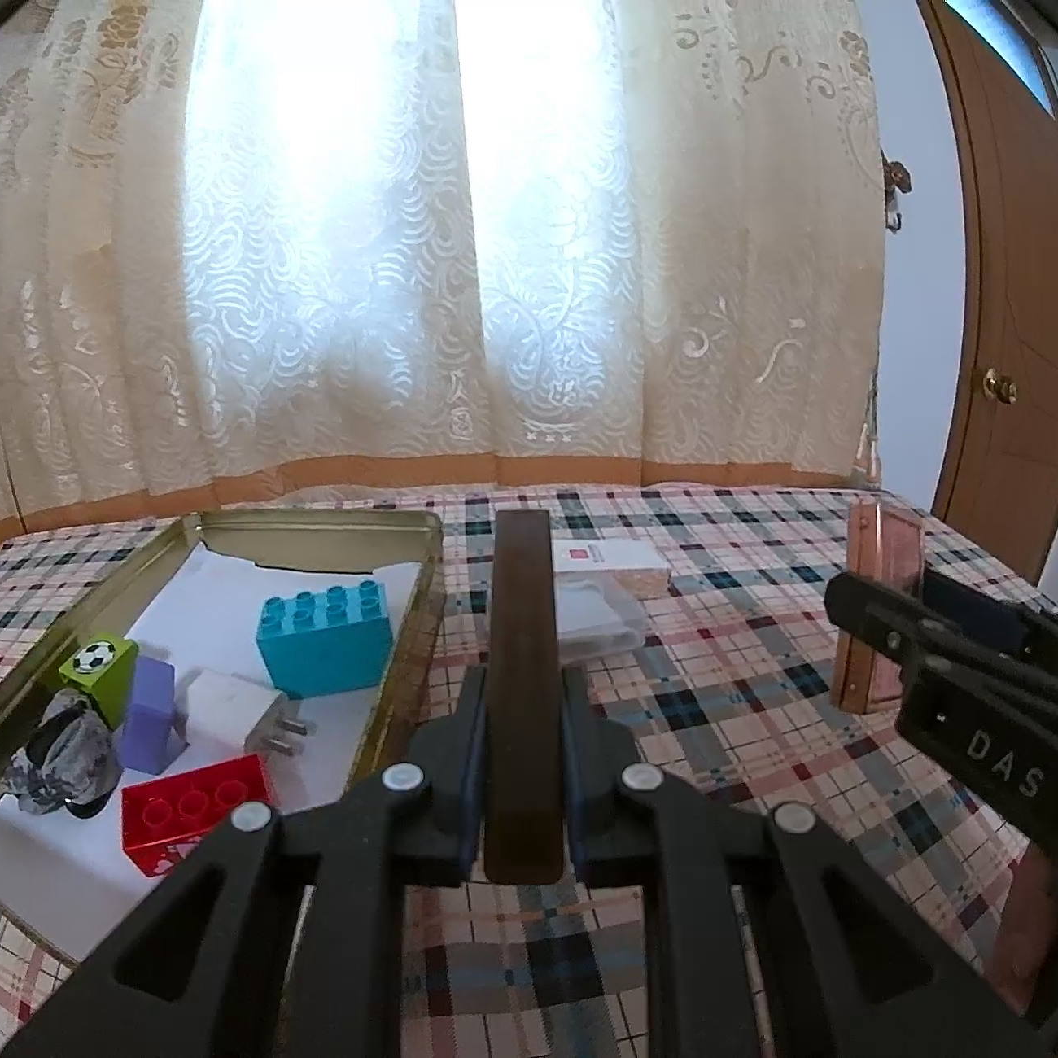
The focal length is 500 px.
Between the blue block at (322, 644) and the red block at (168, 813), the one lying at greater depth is the blue block.
